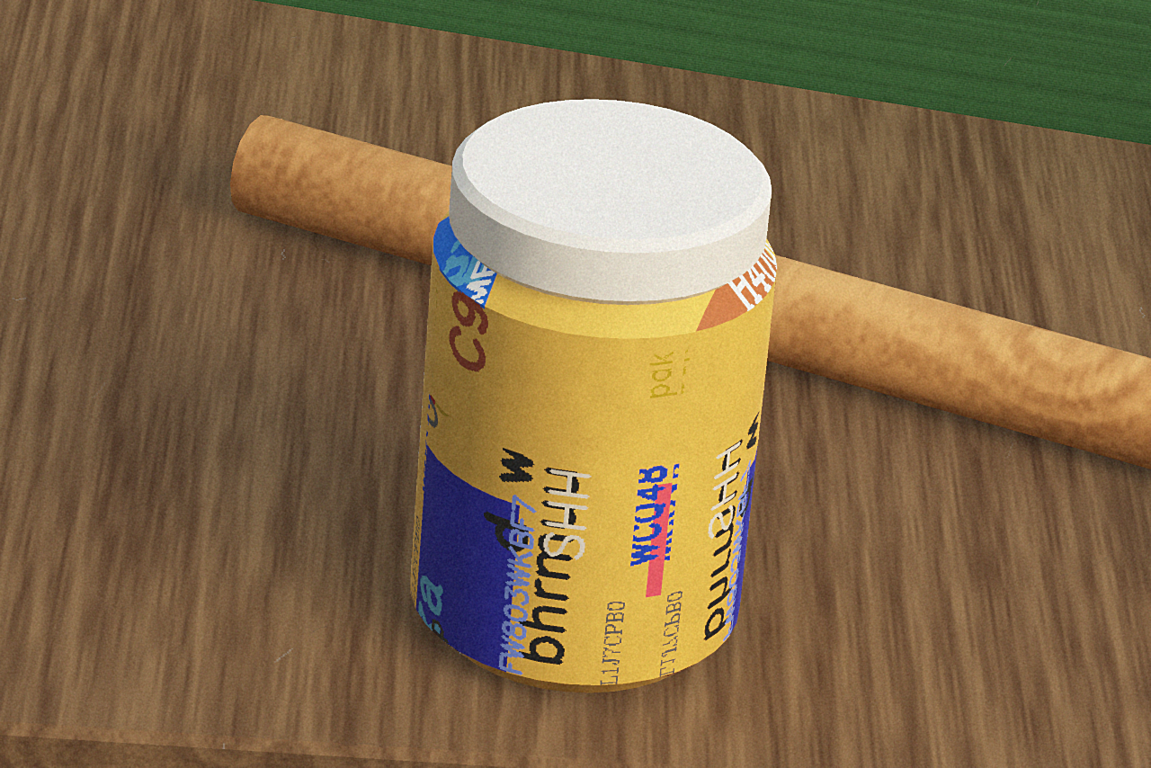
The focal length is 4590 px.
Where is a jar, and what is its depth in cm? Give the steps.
Location: (593, 394)
Edges: (575, 692), (615, 101)
Apparent size = √((615 - 575)² + (692 - 101)²) = 592 px
Real size ≈ 12.4 cm
Depth = focal length × real size / apparent size = 4590 × 12.4 / 592 = 96.1 cm
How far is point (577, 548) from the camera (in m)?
0.943
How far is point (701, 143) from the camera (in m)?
0.952
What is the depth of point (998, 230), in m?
1.164
